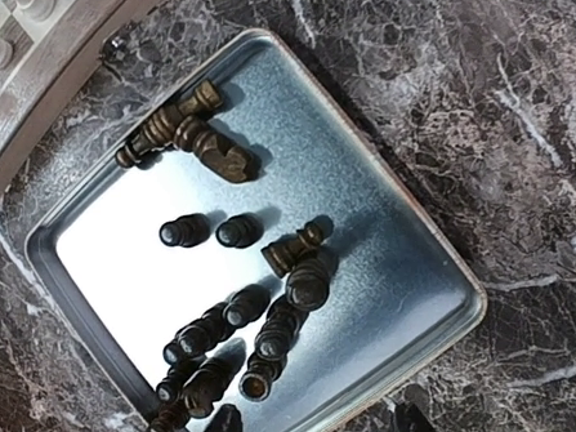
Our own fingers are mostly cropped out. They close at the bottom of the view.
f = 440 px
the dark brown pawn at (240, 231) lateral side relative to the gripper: left
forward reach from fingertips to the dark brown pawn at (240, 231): 0.103 m
